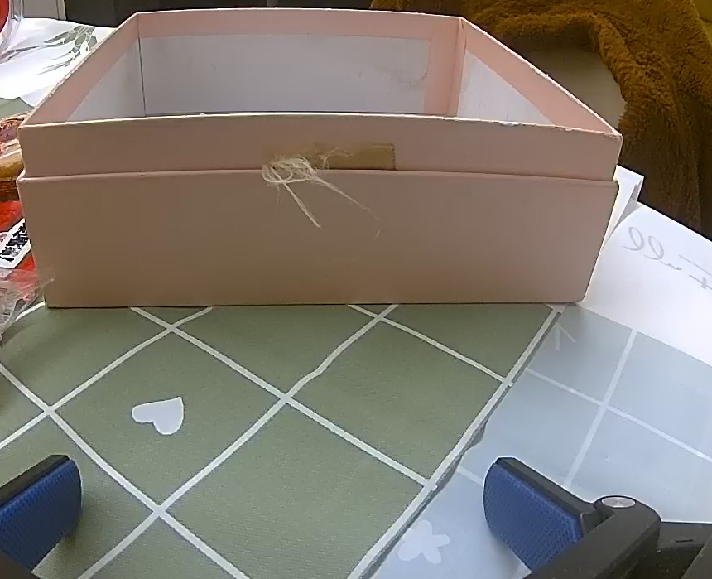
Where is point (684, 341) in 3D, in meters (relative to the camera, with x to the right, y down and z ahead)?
(0.130, 0.019, 0.220)

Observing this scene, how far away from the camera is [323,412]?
0.18 metres

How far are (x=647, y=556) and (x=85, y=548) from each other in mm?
124

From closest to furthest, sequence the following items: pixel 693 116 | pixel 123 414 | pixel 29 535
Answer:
pixel 29 535 < pixel 123 414 < pixel 693 116

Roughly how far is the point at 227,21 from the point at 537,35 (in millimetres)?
413

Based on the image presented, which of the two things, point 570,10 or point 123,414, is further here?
point 570,10

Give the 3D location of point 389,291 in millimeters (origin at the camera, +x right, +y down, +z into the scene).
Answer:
(12, 1, 212)

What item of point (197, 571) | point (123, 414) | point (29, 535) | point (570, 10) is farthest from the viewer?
point (570, 10)

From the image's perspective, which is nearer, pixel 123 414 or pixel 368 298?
pixel 123 414

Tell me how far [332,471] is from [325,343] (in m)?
0.05

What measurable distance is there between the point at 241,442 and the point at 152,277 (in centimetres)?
7.0

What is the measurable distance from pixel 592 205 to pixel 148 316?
0.16 m

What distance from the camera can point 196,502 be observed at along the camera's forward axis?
147mm

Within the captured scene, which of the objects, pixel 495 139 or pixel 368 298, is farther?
pixel 368 298

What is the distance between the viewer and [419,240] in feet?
0.66

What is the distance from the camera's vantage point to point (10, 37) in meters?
0.49

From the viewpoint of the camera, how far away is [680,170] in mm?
536

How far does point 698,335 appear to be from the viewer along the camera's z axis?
22.3 centimetres

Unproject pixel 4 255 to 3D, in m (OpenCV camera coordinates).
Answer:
(-0.142, -0.015, 0.223)

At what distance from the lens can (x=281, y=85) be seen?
0.35m

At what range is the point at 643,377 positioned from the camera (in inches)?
7.88

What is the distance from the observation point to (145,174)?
0.18m

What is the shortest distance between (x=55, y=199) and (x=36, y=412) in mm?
68
